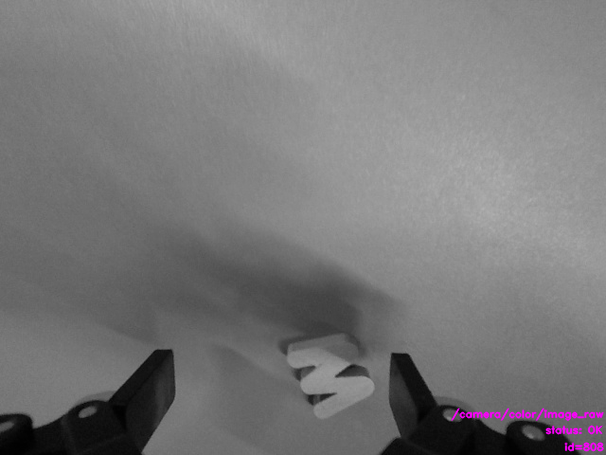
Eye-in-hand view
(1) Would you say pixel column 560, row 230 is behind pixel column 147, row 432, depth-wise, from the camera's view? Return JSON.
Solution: {"answer": true}
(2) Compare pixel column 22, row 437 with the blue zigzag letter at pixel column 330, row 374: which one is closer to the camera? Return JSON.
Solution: {"answer": "pixel column 22, row 437"}
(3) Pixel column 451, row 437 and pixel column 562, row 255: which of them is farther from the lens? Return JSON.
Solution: {"answer": "pixel column 562, row 255"}
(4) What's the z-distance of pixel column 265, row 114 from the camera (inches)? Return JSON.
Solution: {"answer_in": 5.7}
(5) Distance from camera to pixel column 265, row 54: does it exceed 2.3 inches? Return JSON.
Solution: {"answer": true}
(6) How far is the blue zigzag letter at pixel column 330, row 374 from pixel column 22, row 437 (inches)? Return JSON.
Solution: {"answer_in": 4.3}
